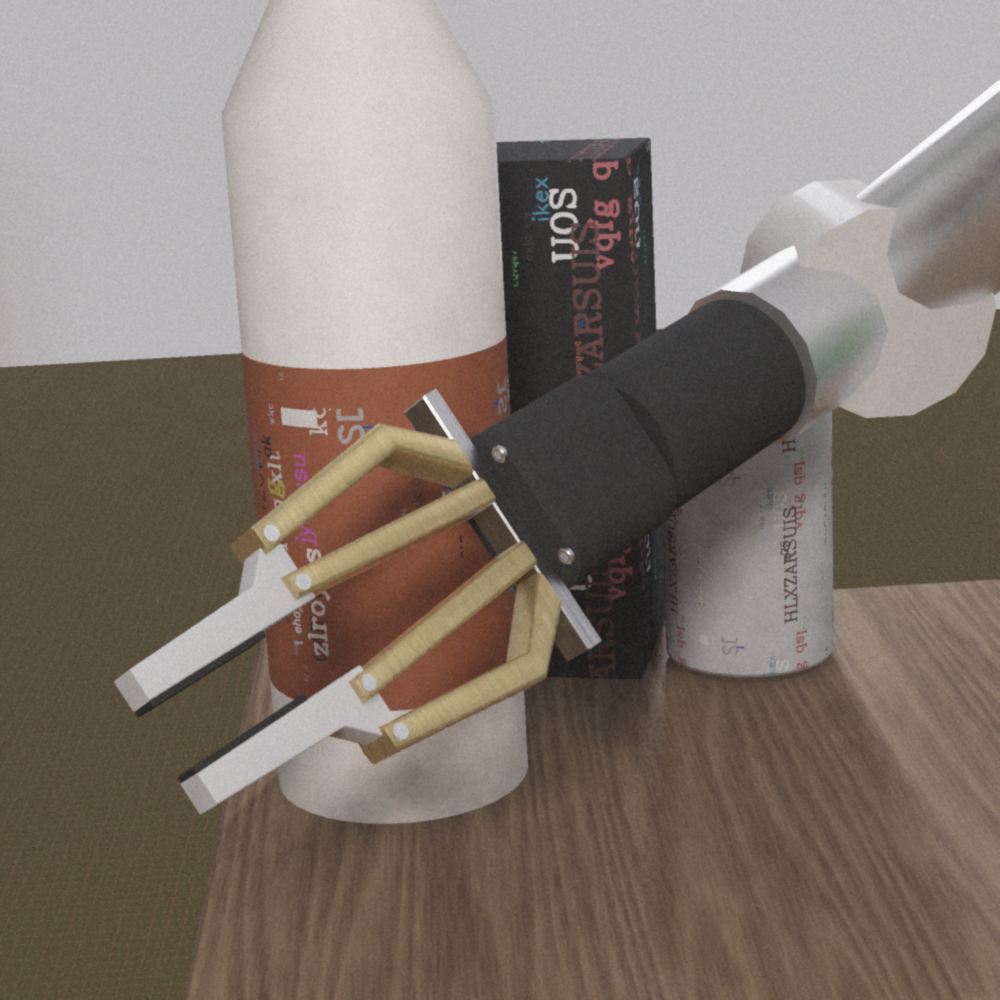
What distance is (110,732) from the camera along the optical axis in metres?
2.770

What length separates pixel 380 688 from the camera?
534 millimetres

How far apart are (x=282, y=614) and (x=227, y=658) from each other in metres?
0.021

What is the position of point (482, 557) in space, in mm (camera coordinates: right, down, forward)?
(-6, 19, 677)

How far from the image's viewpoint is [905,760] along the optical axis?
716 mm

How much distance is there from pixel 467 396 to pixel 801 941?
19.9cm

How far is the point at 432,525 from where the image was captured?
563mm

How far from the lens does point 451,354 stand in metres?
0.653

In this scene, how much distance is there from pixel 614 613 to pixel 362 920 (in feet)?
0.699

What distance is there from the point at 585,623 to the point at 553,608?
0.038 ft

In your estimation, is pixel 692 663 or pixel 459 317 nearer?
pixel 459 317

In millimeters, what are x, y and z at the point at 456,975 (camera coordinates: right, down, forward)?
(-12, 135, 586)

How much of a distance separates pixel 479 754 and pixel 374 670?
164mm

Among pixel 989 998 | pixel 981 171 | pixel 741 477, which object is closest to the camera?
pixel 989 998

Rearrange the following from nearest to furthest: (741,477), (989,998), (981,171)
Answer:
(989,998) → (981,171) → (741,477)

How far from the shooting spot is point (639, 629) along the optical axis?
0.798 metres

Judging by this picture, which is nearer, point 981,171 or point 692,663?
point 981,171

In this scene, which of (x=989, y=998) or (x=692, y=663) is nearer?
(x=989, y=998)

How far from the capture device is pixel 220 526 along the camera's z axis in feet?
12.151

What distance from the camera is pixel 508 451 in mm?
578

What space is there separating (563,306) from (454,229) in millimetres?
130

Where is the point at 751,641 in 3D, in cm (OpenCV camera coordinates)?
(9.6, 5.4, 78.6)

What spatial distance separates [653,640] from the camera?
2.733 feet
